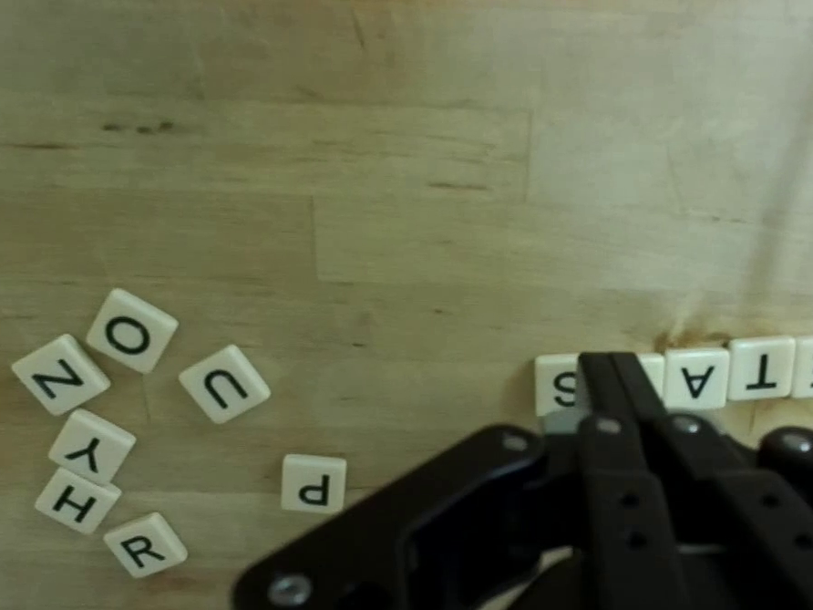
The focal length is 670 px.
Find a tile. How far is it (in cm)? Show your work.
Location: (63, 378)
Edge pixels: (38, 348), (83, 402)
Span in the image = √((83 − 38)² + (402 − 348)²) = 70 px
True span ≈ 1.9 cm
Distance = focal length × true span / span in the image = 670 × 1.9 / 70 = 18.2 cm
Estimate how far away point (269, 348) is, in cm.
19.0
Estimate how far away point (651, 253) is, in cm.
18.3
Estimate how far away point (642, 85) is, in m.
0.166
